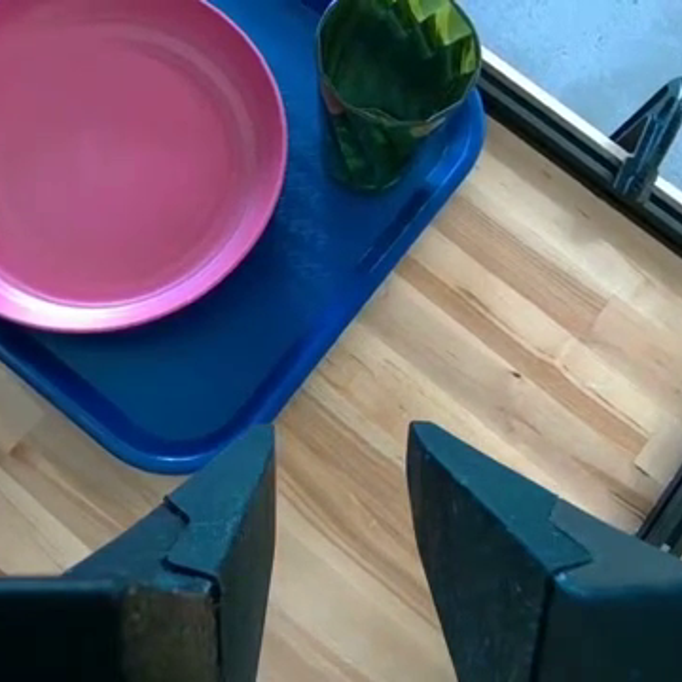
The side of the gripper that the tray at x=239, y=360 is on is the left.
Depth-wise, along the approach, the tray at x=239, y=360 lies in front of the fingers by 28.1 cm.
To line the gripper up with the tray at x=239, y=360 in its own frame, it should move 4.5 cm left and 9.9 cm down.
